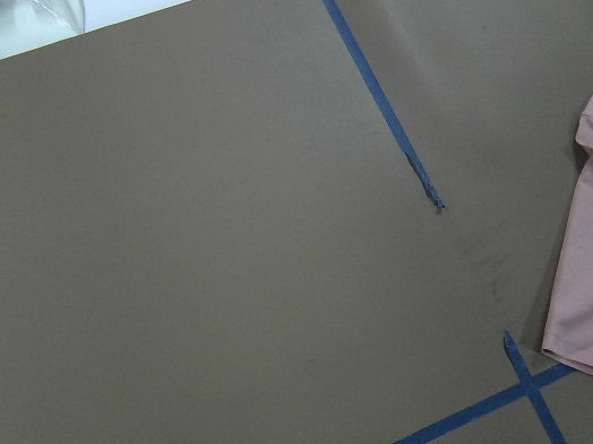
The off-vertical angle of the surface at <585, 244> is 90 deg.
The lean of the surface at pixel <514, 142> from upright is 90 deg.
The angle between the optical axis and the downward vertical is 19 deg.
